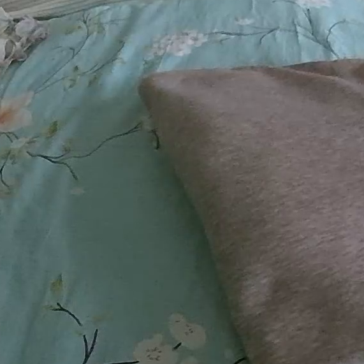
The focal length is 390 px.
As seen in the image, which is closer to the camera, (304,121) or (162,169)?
(304,121)

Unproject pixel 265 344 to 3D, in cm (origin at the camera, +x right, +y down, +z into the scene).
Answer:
(4.2, 8.0, 18.3)

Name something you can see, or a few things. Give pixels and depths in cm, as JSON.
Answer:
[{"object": "grey-pink garment", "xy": [341, 224], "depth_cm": 22.1}, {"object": "light blue floral sheet", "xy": [42, 275], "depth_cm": 26.9}]

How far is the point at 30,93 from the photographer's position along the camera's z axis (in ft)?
1.60

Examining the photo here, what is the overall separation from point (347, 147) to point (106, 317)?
0.679ft

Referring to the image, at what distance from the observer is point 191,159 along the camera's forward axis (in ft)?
0.90

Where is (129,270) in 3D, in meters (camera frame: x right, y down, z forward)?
(-0.036, 0.060, 0.262)

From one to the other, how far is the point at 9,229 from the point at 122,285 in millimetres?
127

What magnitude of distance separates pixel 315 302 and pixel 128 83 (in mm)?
350

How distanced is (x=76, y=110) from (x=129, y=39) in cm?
15.7

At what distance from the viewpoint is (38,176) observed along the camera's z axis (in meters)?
0.36

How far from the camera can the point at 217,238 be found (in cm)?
23.1

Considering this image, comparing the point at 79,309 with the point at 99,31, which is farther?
the point at 99,31

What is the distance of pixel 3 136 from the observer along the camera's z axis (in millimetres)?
431

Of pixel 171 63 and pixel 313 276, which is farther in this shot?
pixel 171 63

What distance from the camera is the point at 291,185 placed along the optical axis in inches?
9.49

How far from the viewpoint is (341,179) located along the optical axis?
0.25 meters

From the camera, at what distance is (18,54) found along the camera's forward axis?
570 millimetres
